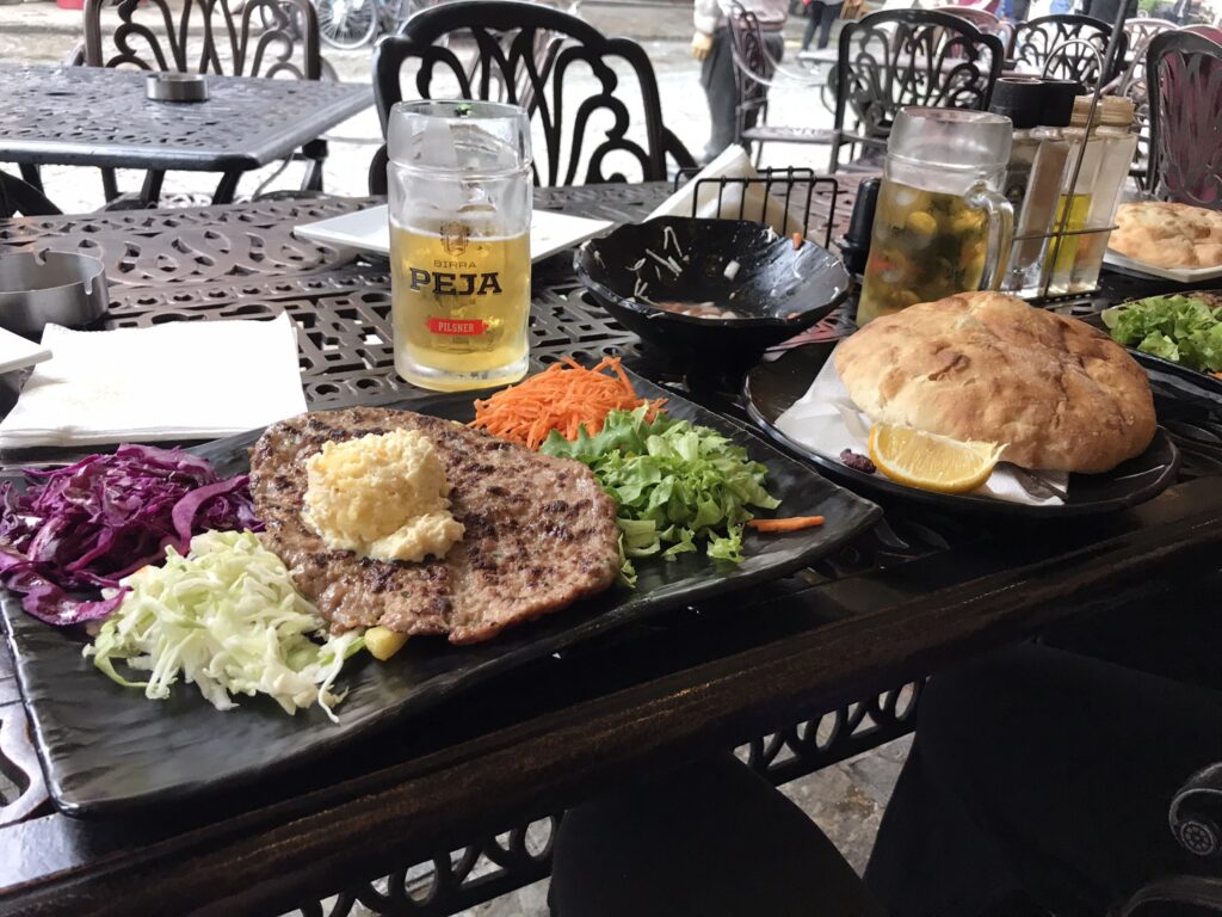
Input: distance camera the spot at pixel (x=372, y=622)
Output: 56.6 cm
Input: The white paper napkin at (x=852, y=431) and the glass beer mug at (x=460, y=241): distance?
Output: 25.0 cm
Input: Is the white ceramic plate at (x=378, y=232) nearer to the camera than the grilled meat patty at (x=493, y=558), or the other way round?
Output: the grilled meat patty
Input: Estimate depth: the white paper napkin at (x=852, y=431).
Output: 73.6 cm
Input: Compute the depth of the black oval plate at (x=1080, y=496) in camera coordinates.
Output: 69.5 cm
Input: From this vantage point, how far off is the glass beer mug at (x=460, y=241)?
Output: 78.8 cm
